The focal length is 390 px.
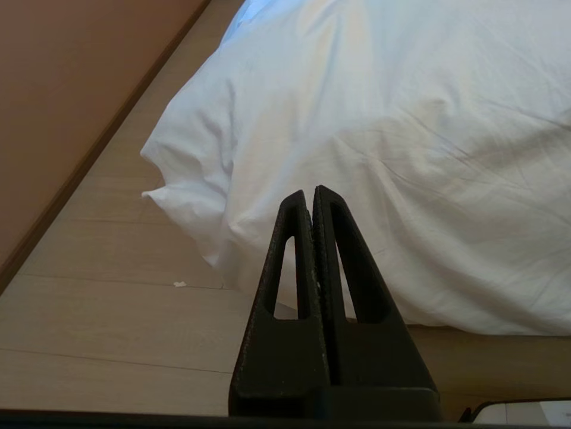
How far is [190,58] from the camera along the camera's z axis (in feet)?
5.61

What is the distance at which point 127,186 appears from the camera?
1178mm

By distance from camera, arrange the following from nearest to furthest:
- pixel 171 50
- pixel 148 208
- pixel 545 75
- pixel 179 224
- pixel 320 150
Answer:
pixel 545 75 < pixel 320 150 < pixel 179 224 < pixel 148 208 < pixel 171 50

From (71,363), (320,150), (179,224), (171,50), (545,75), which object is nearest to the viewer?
(545,75)

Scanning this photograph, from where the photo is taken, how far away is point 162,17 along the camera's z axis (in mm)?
1759

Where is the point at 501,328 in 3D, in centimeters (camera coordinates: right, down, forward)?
(24.7, 13.0, 44.6)

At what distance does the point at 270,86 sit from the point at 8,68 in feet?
3.06

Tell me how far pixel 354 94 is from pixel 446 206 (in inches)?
5.48

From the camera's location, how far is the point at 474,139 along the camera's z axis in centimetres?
33.6

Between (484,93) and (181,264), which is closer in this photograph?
(484,93)

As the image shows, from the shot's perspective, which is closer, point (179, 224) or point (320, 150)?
point (320, 150)

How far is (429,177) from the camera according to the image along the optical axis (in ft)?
1.19

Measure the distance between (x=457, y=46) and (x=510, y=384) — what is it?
64.0cm

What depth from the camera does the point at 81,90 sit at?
1.24 meters

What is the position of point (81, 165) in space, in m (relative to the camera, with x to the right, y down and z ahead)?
(-0.664, -0.158, 1.247)

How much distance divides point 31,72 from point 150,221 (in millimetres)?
515

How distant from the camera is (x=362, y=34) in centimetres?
36.4

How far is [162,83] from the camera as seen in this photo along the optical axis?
5.191 ft

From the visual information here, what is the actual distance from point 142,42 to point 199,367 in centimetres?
136.5

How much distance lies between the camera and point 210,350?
2.664 feet

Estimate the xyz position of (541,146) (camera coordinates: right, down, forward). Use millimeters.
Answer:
(211, -56, 324)

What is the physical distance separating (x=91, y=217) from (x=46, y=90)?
0.38 metres
